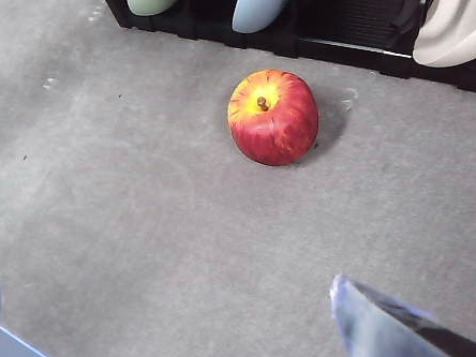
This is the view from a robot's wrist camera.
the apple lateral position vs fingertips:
Right by 0.08 metres
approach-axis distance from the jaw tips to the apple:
0.24 metres
